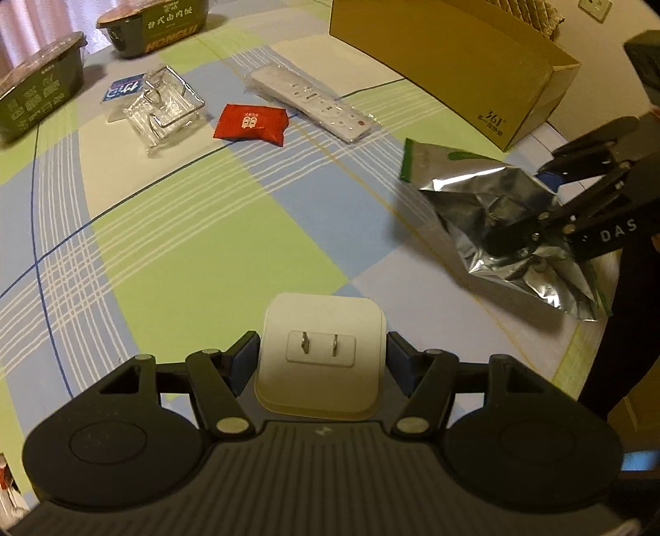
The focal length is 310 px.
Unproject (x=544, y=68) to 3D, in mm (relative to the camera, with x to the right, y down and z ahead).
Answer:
(218, -192, 197)

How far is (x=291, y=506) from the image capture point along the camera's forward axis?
3.8 centimetres

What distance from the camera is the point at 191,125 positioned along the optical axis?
0.273m

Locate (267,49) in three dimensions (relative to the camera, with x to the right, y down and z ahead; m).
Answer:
(-0.080, -0.307, 0.360)

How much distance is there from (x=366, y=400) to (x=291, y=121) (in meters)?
0.265

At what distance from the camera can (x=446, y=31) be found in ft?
0.848

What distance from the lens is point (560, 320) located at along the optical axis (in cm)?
21.2

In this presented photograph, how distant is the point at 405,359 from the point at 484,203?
0.105 m

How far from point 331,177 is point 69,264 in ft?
0.788

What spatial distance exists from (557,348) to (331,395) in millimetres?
213

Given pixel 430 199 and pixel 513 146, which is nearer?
pixel 430 199

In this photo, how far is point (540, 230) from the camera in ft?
0.475

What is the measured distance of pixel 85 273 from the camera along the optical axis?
7.56 inches

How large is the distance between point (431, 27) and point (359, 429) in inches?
15.59

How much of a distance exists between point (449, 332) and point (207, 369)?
17.0 centimetres

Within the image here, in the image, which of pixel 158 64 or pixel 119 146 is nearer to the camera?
pixel 119 146

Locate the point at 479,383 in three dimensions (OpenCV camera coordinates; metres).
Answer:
(0.050, 0.039, 0.085)

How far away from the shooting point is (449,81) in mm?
305

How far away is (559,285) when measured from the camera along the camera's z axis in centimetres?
15.6

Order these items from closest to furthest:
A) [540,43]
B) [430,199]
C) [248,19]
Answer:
[430,199]
[540,43]
[248,19]

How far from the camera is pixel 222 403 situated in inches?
2.71

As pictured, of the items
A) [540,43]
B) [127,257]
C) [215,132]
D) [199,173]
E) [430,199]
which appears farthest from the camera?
[540,43]
